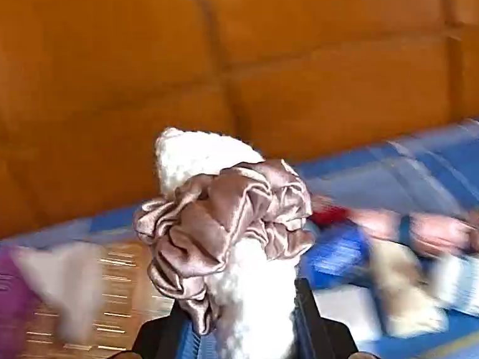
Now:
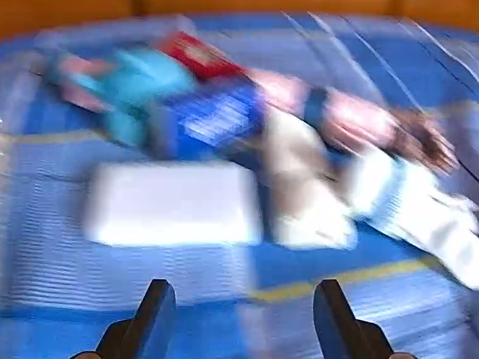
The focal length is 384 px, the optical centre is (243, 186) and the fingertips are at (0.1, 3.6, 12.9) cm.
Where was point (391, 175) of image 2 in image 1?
[464, 271]
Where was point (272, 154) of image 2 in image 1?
[379, 274]
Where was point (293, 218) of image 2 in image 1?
[399, 317]
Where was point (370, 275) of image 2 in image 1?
[459, 345]
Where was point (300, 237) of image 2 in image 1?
[406, 328]
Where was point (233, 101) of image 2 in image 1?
[345, 241]
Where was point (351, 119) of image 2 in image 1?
[432, 234]
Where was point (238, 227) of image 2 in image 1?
[363, 329]
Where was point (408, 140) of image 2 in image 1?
[478, 237]
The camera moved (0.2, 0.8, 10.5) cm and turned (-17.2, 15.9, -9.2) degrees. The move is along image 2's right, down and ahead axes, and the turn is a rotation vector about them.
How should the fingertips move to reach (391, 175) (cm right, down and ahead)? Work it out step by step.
In image 1: (464, 271)
Lens distortion: too large to triangulate
Depth by eye: about 21.9 cm
Right of the camera: about 8.9 cm
Down from the camera: about -0.7 cm
From the fingertips = (right, down, depth) - fingertips = (8.9, -0.7, 21.9) - (0.1, 3.6, 12.9) = (8.8, -4.3, 9.0) cm
Is that point where the fingertips would close? no
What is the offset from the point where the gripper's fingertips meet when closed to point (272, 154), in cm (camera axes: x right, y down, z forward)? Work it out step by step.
In image 1: (379, 274)
Lens distortion: too large to triangulate
Depth by eye: about 25.1 cm
Right of the camera = (x - centre x) * depth / focal length = (272 - 243) * 25.1 / 384 = 1.9 cm
Down from the camera = (y - centre y) * depth / focal length = (154 - 186) * 25.1 / 384 = -2.1 cm
From the fingertips = (right, down, depth) - fingertips = (1.9, -2.1, 25.1) - (0.1, 3.6, 12.9) = (1.8, -5.7, 12.2) cm
Is that point where the fingertips would close? no
